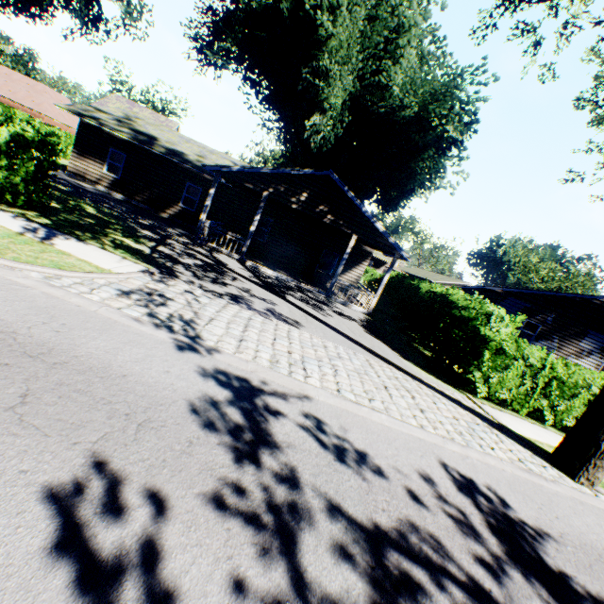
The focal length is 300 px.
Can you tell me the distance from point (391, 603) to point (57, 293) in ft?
19.4

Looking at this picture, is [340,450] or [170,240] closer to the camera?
[340,450]

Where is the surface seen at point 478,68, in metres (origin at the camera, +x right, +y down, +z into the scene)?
(10.33, -13.70, 17.72)

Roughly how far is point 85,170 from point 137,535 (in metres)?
23.4

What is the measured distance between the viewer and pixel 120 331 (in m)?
4.65

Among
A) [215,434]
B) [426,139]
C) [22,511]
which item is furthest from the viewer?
[426,139]

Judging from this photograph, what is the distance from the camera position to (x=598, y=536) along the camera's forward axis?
16.0ft

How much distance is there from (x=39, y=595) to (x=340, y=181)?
49.8 ft

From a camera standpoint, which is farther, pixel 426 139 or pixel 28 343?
pixel 426 139

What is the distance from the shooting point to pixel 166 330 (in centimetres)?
529

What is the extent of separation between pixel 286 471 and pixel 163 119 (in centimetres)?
6155

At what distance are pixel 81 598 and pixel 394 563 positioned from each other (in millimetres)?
2552

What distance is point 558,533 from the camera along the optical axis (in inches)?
175

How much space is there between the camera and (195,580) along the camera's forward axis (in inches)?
82.4

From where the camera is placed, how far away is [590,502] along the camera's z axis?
19.5ft

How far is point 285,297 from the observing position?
12070 mm

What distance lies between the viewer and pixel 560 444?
702 centimetres

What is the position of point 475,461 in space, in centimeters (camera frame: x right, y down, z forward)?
(317, 291, 552)

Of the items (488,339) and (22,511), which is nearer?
(22,511)

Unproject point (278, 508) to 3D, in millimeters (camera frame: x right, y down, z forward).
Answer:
(-223, 1984, 2906)

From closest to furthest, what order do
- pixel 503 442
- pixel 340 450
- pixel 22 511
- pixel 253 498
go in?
pixel 22 511
pixel 253 498
pixel 340 450
pixel 503 442

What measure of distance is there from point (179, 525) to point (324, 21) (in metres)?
24.8

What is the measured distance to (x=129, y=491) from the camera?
2.47 m
